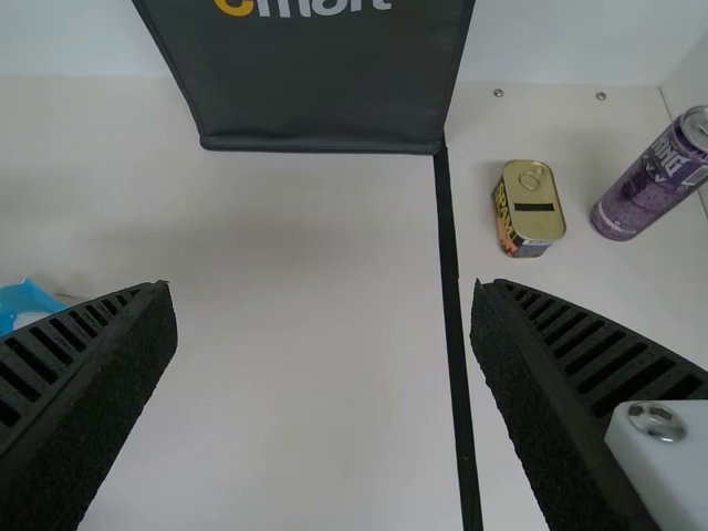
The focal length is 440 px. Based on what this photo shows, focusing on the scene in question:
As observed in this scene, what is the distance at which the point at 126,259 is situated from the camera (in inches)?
18.67

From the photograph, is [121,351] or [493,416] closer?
[121,351]

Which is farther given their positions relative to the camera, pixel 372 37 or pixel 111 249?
pixel 111 249

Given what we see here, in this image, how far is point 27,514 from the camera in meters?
0.063

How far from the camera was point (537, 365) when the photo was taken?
81 millimetres

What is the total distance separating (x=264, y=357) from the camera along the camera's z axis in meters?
0.431

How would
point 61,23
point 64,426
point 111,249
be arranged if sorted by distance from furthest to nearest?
1. point 61,23
2. point 111,249
3. point 64,426

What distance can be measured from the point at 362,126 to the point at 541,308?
443mm

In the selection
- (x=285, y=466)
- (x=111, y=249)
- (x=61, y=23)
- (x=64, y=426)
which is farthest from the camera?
(x=61, y=23)

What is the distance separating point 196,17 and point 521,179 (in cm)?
36.0

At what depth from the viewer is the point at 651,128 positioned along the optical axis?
565mm

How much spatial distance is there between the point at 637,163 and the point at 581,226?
0.093 metres

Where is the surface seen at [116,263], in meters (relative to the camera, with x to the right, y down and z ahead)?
(-0.260, -0.001, 0.471)

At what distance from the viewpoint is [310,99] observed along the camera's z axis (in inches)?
18.53

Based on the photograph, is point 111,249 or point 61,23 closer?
point 111,249

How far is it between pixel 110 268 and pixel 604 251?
1.799 feet

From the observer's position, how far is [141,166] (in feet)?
1.728

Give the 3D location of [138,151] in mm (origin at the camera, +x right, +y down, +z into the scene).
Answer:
(-269, -142, 536)

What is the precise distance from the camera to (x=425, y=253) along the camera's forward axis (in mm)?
482

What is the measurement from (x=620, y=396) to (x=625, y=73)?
66.5cm

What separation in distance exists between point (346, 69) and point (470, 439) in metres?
0.378

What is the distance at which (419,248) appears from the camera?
484mm

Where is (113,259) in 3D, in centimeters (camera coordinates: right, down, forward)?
(-26.5, -0.6, 47.4)
